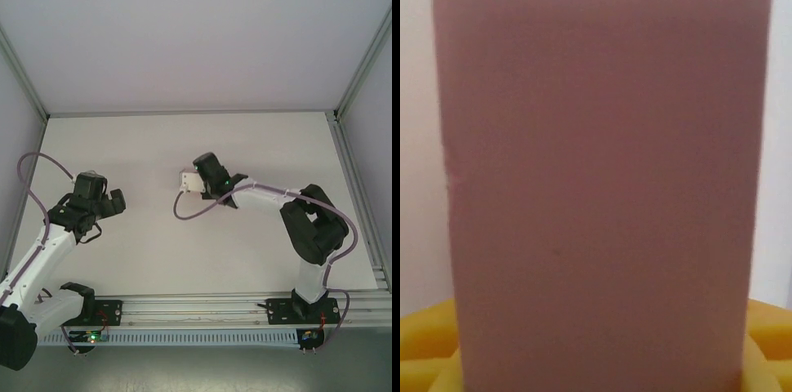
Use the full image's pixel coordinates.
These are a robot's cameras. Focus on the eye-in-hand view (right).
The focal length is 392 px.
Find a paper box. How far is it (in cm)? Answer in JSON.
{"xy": [600, 142], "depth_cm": 5.2}
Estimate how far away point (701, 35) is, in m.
0.050
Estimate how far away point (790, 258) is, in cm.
40.7
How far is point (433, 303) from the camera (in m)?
0.138
